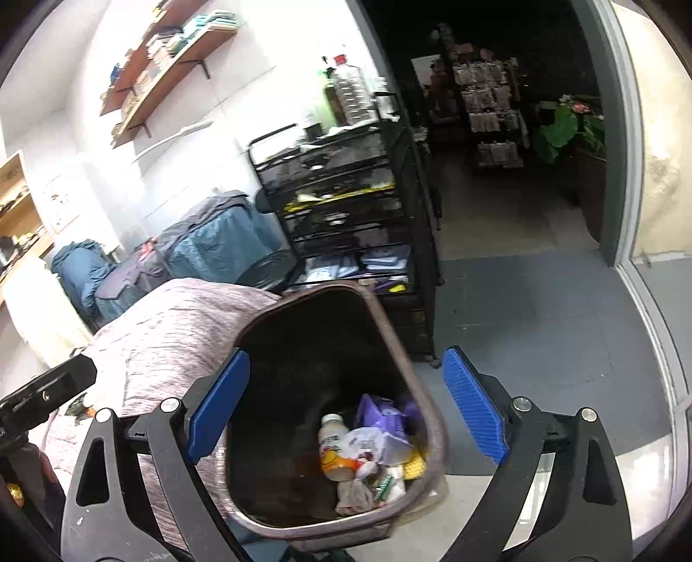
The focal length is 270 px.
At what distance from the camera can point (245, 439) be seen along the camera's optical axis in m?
0.262

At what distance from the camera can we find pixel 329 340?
1.333ft

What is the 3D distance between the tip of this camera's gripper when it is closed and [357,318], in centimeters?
23.7

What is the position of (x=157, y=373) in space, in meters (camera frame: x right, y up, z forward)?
(-0.226, -0.112, 0.244)

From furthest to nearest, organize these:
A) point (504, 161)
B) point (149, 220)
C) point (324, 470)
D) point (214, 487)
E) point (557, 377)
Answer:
point (504, 161) → point (149, 220) → point (557, 377) → point (324, 470) → point (214, 487)

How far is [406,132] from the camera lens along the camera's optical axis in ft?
2.320

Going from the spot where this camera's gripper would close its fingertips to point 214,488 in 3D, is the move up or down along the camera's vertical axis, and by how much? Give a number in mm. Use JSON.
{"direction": "down", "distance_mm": 176}

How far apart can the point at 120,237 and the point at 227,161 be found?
212.3 centimetres

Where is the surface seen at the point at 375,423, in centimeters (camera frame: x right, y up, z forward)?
(4.9, -25.3, 41.9)

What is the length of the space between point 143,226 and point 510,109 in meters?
3.486

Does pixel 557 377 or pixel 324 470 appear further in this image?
pixel 557 377

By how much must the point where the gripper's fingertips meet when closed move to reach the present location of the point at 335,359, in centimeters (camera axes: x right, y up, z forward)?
(-2.1, -9.6, 30.1)

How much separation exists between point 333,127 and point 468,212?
148.6 cm

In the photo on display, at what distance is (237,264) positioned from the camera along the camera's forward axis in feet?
3.464

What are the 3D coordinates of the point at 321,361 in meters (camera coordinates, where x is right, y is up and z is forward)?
(-0.044, -0.135, 0.428)

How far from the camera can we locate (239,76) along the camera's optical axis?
855 mm

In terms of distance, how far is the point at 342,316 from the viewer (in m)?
0.378

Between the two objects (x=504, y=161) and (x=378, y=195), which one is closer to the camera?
(x=378, y=195)

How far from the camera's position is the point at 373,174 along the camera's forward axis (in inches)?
21.87

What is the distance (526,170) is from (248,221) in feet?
8.247

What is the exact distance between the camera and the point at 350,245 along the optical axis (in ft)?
2.303

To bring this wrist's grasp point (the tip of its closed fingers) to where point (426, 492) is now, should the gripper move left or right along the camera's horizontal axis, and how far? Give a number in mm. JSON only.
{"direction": "right", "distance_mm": 54}

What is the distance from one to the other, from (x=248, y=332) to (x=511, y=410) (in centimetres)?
34.8

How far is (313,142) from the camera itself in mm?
529

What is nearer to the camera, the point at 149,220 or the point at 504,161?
the point at 149,220

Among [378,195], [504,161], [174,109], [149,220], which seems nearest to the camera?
[378,195]

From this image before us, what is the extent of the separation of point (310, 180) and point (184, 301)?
0.389 metres
